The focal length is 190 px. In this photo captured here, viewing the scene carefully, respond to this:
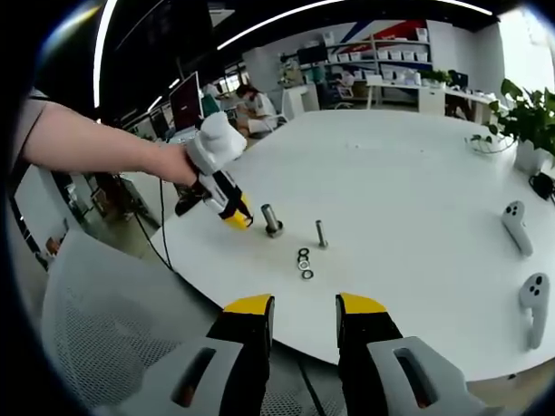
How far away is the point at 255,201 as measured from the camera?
0.499 m

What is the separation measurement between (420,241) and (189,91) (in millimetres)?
931

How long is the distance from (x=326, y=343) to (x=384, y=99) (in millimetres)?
5020

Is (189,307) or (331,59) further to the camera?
(331,59)

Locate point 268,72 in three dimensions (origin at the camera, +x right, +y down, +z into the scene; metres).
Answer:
(-0.318, -3.543, 4.139)

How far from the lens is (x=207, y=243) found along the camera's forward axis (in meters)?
0.427

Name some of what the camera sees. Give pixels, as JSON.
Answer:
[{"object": "potted plant", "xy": [533, 120]}]

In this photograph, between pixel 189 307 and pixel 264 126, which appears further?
pixel 264 126

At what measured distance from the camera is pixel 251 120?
2.394 m

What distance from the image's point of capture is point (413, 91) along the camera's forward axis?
2888 millimetres

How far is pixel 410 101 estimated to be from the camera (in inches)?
122.45

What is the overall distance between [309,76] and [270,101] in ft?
6.307

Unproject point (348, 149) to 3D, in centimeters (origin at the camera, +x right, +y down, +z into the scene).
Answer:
(23.1, -19.3, 58.3)

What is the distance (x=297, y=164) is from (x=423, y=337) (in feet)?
1.804

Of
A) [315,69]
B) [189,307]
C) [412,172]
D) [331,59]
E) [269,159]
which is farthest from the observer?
[331,59]

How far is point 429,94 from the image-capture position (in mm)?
1654

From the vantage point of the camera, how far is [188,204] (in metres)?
0.588

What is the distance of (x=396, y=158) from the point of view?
470mm
